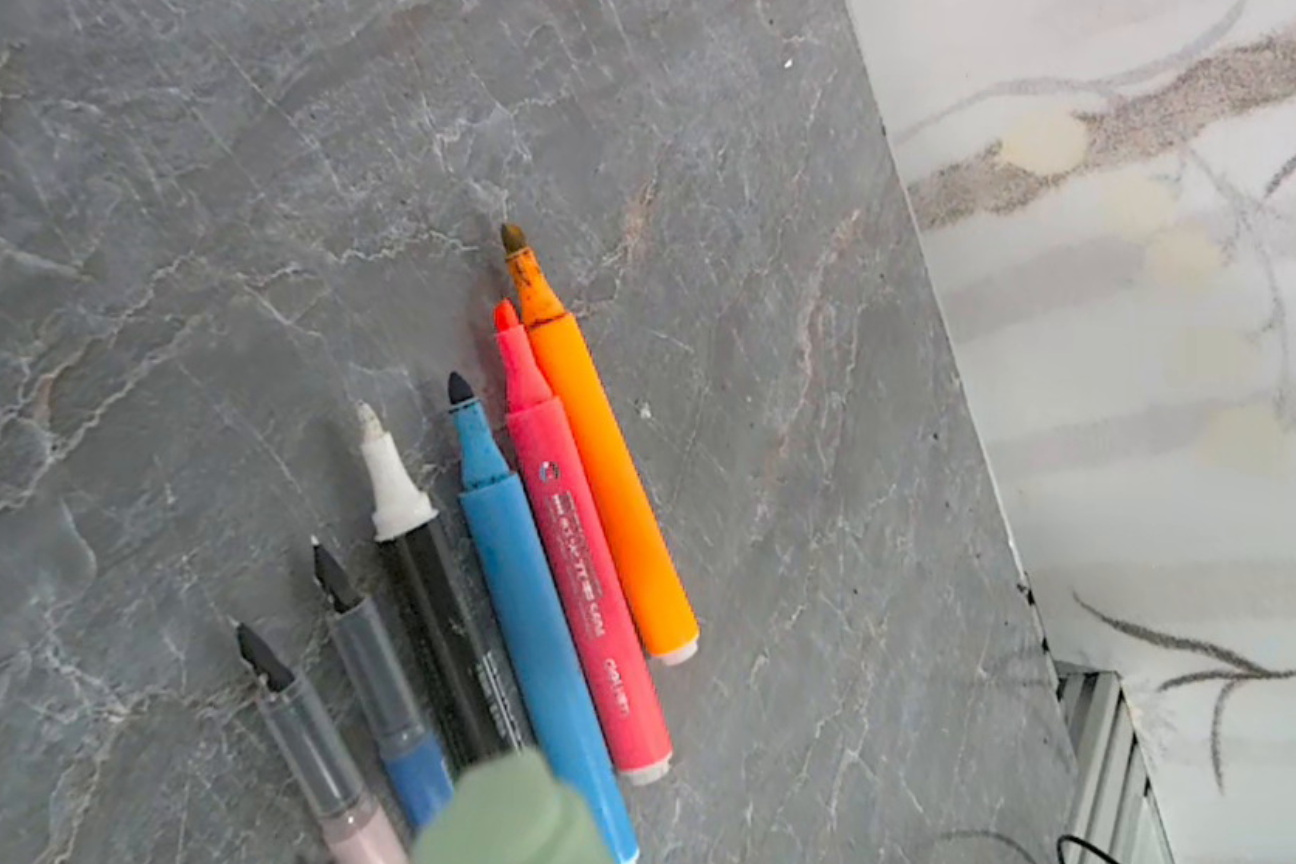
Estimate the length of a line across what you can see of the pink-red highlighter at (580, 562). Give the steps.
True size ~ 12.1 cm
Edge pixels: (499, 306), (651, 781)
Size in the image = sqrt((651 - 499)**2 + (781 - 306)**2) = 499 px
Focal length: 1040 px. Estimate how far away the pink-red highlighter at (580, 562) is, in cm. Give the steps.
Depth = focal length * true size / size in the image = 1040 * 12.1 / 499 = 25.2 cm
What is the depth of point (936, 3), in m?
0.592
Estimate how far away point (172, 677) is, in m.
0.188
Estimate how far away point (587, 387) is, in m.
0.276
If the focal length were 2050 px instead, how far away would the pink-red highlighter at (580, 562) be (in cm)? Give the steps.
Depth = focal length * true size / size in the image = 2050 * 12.1 / 499 = 49.7 cm
